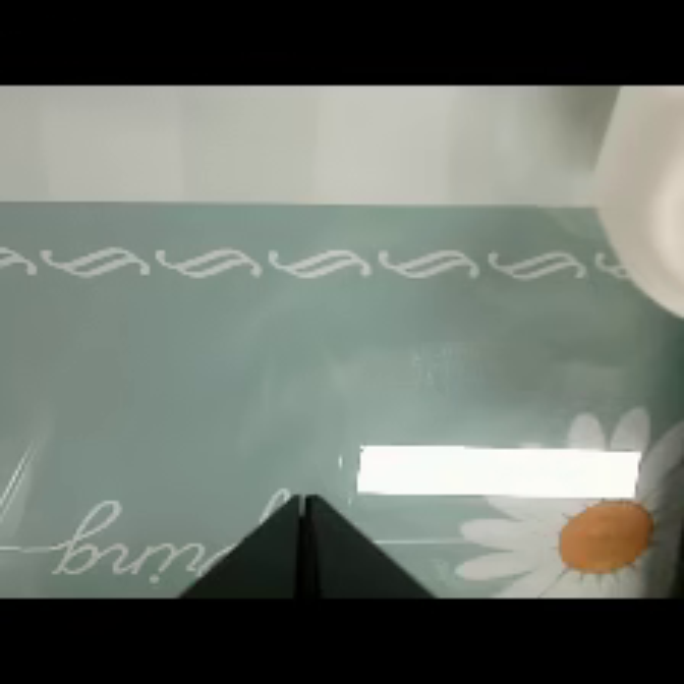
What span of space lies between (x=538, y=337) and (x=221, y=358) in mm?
118

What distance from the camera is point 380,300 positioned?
249mm

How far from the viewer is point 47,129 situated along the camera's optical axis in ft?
0.703

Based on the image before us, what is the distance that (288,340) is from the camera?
25.4cm

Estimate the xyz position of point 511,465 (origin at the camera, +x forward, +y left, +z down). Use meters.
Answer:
(0.286, -0.088, 0.035)

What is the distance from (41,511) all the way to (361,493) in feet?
0.428

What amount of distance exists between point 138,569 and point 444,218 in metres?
0.192

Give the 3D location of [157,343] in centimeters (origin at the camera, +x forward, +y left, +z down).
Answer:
(25.1, 5.0, -1.3)

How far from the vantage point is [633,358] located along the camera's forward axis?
0.267 metres

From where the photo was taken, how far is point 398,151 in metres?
0.224

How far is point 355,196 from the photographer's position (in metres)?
0.231

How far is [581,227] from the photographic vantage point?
9.47 inches

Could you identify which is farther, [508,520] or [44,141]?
[508,520]

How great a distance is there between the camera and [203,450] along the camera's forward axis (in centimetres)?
27.4

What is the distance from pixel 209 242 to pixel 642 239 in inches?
5.71

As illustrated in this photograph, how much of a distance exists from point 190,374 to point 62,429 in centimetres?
5.5

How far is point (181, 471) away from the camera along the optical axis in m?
0.279

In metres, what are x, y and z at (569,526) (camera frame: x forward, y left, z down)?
(0.302, -0.117, 0.063)

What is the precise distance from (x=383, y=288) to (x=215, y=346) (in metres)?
0.064
